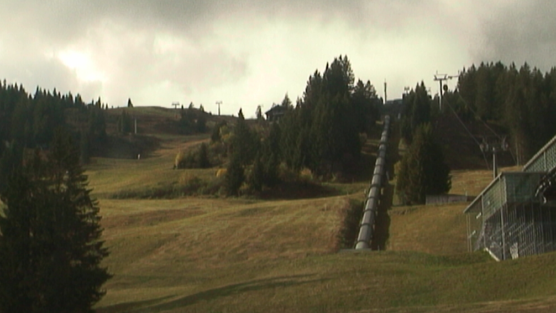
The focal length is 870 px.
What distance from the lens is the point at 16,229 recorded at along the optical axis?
4753 cm

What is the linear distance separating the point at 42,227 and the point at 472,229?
45380mm

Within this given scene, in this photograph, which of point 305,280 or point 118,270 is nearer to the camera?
point 305,280

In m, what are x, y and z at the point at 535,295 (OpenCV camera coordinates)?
(12.82, 6.93, 44.61)

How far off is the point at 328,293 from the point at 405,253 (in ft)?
52.7

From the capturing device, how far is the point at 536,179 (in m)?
62.8

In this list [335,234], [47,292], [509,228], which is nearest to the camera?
[47,292]

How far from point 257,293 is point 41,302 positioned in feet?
38.9

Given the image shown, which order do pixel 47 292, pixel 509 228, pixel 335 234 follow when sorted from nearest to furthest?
pixel 47 292, pixel 509 228, pixel 335 234

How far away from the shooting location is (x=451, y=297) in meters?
45.1

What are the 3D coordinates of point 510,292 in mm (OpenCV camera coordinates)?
(11917, 7020, 45784)

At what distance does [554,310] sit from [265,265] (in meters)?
29.0

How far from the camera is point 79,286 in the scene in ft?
151

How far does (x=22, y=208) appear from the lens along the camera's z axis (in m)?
48.5

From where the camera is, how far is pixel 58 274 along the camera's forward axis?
4528 cm

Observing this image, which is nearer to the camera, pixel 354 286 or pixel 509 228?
pixel 354 286

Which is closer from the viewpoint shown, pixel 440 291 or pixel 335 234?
pixel 440 291

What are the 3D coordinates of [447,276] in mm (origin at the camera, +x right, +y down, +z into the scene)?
(9388, 6694, 49163)

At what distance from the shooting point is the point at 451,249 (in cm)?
7611

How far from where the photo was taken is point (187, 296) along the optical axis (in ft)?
165

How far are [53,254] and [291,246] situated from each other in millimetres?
31142

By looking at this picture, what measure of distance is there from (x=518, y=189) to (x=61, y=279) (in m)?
33.7

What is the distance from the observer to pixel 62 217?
47804 millimetres
